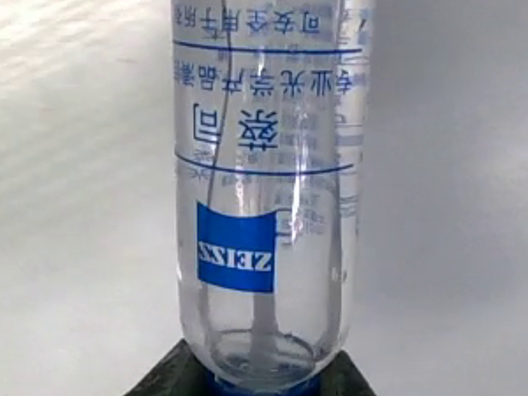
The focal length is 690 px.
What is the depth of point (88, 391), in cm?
22.3
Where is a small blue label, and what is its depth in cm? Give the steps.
Position in the image: (234, 243)
Edge pixels: (198, 249), (275, 249)
Apparent size = 275 − 198 = 77 px
Physical size ≈ 1.3 cm
Distance from the camera = focal length × physical size ÷ apparent size = 690 × 1.3 ÷ 77 = 11.6 cm
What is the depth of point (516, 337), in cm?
22.6
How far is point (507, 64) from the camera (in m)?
0.187
